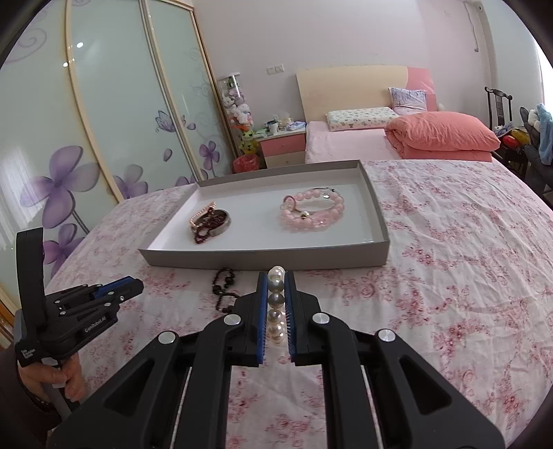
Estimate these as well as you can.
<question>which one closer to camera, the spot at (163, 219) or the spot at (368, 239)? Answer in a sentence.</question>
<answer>Depth-wise, of the spot at (163, 219) and the spot at (368, 239), the nearer is the spot at (368, 239).</answer>
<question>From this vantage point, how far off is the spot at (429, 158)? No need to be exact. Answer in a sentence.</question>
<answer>From where the picture was taken, the spot at (429, 158) is about 891 mm away.</answer>
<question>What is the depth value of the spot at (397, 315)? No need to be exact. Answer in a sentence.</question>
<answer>In camera coordinates, the spot at (397, 315) has a depth of 149 mm.</answer>
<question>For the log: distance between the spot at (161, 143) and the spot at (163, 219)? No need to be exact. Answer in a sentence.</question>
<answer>The straight-line distance between the spot at (161, 143) and the spot at (163, 219) is 1263 mm.</answer>
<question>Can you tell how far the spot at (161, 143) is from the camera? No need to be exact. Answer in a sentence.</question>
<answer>The depth of the spot at (161, 143) is 1272 mm.</answer>
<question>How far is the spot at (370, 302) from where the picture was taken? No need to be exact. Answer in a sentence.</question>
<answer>Along the camera's viewing axis, the spot at (370, 302) is 169 mm out.</answer>
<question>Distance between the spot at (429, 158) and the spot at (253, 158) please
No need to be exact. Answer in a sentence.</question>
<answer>Measured point to point, the spot at (429, 158) and the spot at (253, 158) are 1629 mm apart.</answer>
